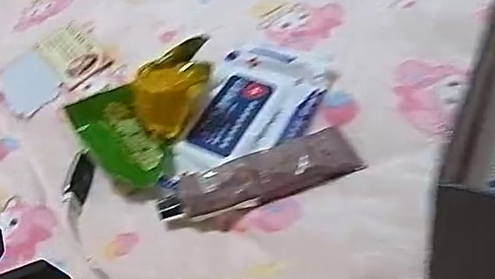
Scanning the picture left to right like English text, which would you reach first, the green packet seen at (x=122, y=137) or the brown sachet seen at (x=267, y=178)?
the green packet

Working left-to-right across the frame, which of the green packet seen at (x=122, y=137) and the blue-white wipes pack gets handled last, the green packet seen at (x=122, y=137) or the blue-white wipes pack?
the blue-white wipes pack

If you rotated this photo by 180 degrees, would the brown sachet seen at (x=267, y=178) be the lower of the two, compared with the blue-white wipes pack?
no

Reading the picture as a north-up map, is the blue-white wipes pack further south than the brown sachet seen at (x=267, y=178)?
no

